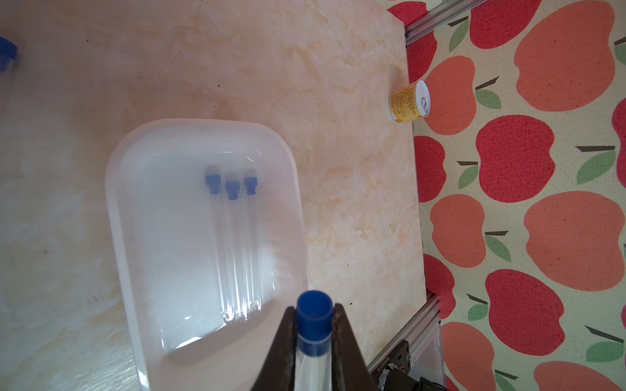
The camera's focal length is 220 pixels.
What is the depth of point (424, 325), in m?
0.590
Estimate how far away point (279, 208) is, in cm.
27.6
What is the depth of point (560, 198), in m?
0.456
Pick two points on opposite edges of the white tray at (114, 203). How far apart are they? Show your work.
Actual span ≈ 16.5 cm
Edge pixels: (117, 266), (305, 242)
Span in pixels = √((305 − 117)² + (266 − 242)²) = 190 px
